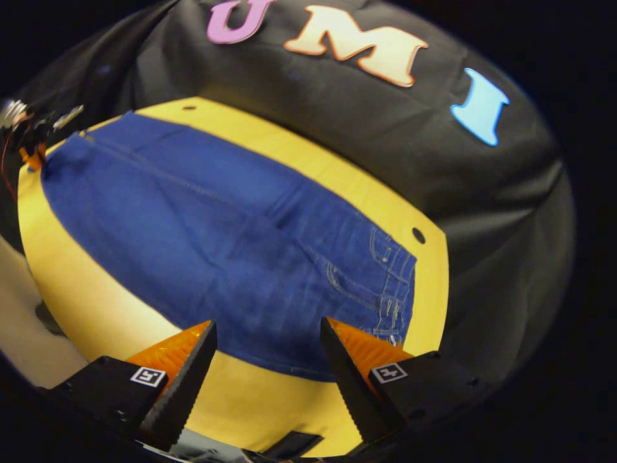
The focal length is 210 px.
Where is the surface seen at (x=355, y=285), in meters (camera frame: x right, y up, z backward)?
(0.074, -0.092, -0.302)

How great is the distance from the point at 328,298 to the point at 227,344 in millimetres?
151

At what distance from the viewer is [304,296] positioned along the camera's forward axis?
0.867 ft

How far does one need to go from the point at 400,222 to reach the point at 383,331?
0.360m

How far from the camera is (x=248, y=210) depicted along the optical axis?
12.98 inches

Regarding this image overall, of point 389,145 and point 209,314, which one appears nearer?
point 209,314

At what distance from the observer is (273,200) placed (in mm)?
370

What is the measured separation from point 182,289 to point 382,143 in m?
0.639

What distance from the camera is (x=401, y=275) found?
34.9cm

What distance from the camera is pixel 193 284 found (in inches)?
8.49

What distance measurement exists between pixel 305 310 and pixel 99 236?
1.078ft

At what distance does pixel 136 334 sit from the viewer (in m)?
0.144

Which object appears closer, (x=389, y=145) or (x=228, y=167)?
(x=228, y=167)

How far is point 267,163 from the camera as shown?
450mm

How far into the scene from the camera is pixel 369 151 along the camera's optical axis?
1.915 feet

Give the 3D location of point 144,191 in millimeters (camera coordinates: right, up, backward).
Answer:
(-276, 83, -265)

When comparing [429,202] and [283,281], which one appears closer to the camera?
[283,281]
